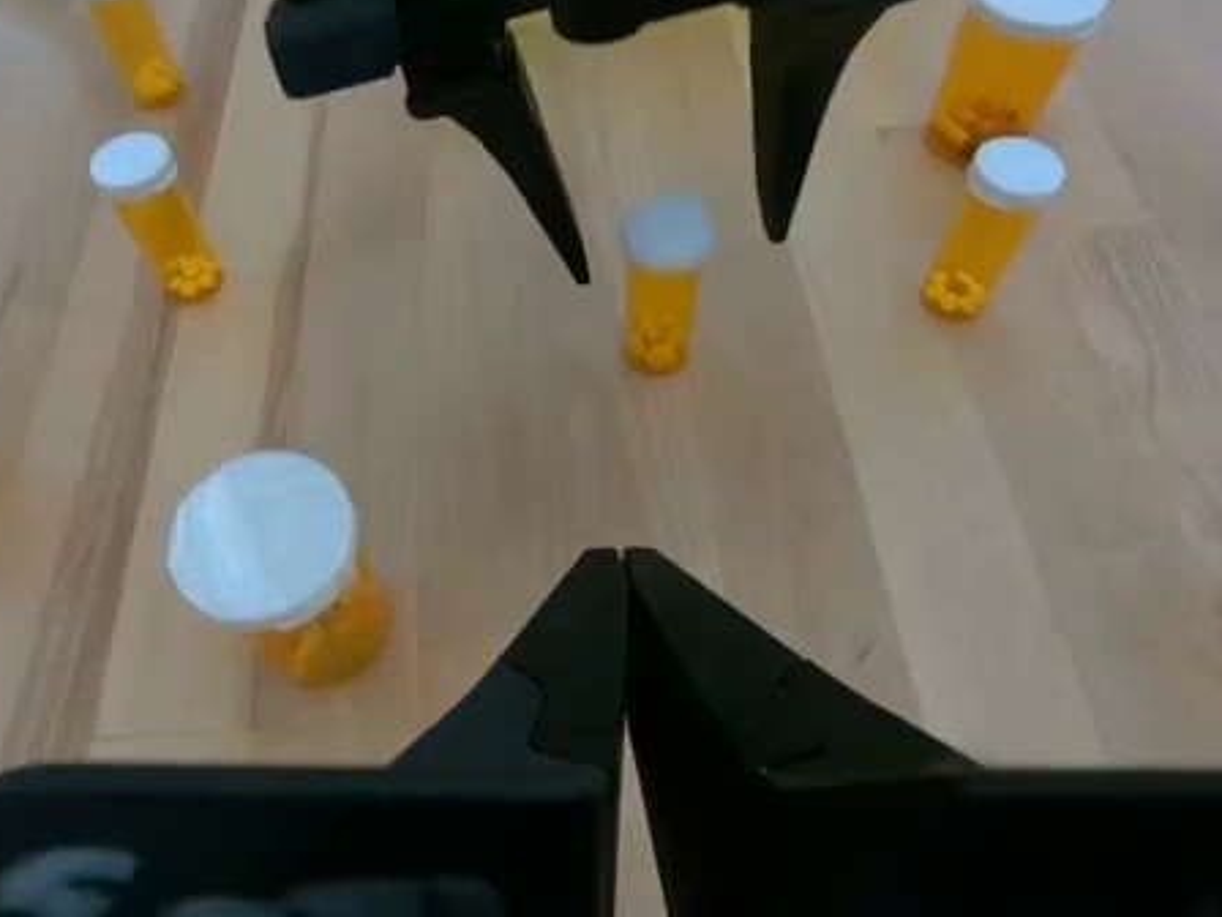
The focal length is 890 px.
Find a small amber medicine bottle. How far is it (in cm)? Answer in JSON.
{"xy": [1021, 167], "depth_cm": 26.7}
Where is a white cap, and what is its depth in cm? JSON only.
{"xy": [263, 536], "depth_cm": 21.0}
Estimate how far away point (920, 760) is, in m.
0.058
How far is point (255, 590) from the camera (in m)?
0.202
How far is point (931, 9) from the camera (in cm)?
41.0
